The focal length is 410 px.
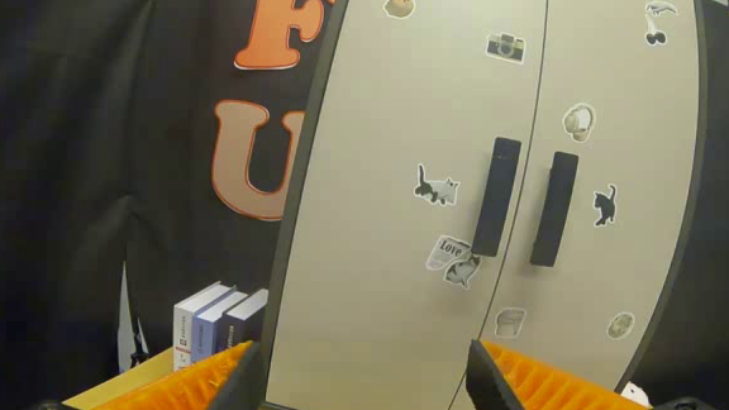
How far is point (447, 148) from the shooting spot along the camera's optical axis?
18.15 inches

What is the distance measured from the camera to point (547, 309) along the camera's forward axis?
0.479 meters

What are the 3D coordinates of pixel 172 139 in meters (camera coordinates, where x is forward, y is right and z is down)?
(1.016, -0.531, -0.191)

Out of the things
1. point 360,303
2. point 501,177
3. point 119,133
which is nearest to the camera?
point 501,177

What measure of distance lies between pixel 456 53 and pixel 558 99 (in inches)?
5.65

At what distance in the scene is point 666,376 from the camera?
0.865 m

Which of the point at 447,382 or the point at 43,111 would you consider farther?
the point at 43,111

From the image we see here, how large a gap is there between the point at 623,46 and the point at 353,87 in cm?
37.2

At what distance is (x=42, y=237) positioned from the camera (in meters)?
0.722

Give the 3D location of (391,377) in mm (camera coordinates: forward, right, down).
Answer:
(524, 37, 278)

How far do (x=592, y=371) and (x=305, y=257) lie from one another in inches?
17.97

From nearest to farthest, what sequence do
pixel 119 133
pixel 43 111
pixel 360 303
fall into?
pixel 360 303
pixel 43 111
pixel 119 133

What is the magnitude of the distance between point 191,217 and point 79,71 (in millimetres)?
539

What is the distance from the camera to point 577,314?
1.553ft

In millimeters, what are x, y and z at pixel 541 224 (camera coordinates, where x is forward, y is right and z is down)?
(429, 199, 30)

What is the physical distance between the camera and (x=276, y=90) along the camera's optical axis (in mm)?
985

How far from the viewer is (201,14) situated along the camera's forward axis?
95.3 cm

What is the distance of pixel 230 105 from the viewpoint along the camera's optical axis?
99.9 cm

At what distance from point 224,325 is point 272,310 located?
117mm

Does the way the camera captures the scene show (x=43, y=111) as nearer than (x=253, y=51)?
Yes

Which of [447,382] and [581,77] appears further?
[447,382]

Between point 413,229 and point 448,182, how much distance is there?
7.6 centimetres

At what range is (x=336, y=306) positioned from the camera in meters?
0.506
